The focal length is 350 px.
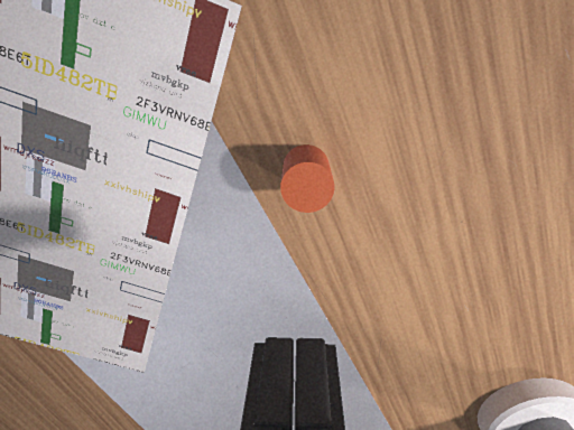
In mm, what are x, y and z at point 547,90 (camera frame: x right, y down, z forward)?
(148, -71, 198)

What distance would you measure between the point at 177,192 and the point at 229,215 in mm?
37

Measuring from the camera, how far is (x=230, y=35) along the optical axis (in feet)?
0.621

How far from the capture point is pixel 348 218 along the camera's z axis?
0.776 ft

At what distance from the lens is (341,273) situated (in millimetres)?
256

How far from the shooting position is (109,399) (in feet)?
1.065

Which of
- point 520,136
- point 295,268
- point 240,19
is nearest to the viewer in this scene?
point 240,19

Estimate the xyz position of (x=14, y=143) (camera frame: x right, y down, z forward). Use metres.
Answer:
(-0.172, -0.045, 0.219)

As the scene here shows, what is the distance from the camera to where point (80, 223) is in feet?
0.797

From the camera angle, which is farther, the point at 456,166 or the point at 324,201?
the point at 456,166

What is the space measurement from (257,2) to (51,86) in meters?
0.130

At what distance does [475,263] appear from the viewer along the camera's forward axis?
24.9 centimetres

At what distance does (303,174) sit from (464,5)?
0.398ft

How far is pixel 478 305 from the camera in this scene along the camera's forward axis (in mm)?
265

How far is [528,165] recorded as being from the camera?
0.217 metres

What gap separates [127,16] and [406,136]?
0.171 m

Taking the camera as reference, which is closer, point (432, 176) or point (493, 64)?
point (493, 64)
